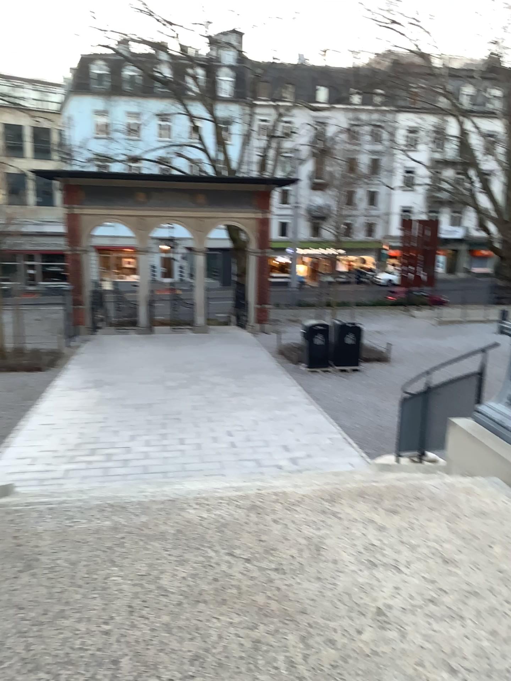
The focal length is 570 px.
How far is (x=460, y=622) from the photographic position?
2295mm

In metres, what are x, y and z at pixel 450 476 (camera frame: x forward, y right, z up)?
(3.72, 1.29, -0.94)

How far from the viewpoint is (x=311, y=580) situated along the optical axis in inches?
101

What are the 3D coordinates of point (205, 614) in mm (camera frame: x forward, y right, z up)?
(2318, -203, -1155)

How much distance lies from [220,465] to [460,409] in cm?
201

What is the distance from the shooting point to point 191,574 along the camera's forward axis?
2.58 m

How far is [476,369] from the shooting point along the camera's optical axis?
4.68 meters

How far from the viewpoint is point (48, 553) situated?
273 centimetres

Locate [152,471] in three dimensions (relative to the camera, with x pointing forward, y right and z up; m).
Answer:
(3.73, -0.68, -0.91)

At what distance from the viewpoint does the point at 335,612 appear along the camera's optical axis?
92.4 inches

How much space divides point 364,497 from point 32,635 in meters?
1.92

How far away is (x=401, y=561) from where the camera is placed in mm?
2719

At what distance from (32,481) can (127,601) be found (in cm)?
146

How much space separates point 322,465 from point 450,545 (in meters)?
1.32

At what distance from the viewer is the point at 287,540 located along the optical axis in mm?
2887

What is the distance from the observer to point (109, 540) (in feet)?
9.36
